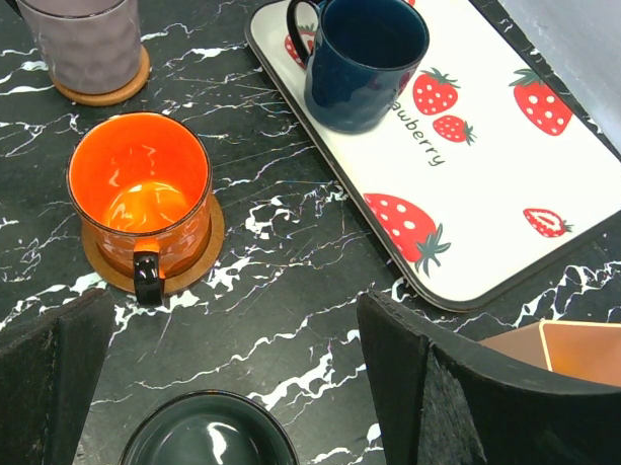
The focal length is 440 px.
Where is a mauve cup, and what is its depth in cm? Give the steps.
Position in the image: (86, 34)
Endpoints: (37, 47), (140, 47)
Size in pixels = 140 - 37 = 103 px
Physical size ≈ 7.9 cm
Depth = focal length · physical size / size in pixels = 440 · 7.9 / 103 = 33.7 cm
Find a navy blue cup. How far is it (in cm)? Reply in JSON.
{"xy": [364, 43], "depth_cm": 38.9}
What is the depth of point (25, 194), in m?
0.353
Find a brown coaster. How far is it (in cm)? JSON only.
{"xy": [110, 98], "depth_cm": 38.7}
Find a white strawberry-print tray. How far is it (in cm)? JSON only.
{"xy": [465, 174], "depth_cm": 40.6}
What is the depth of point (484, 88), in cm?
45.0
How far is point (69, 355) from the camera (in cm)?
11.4
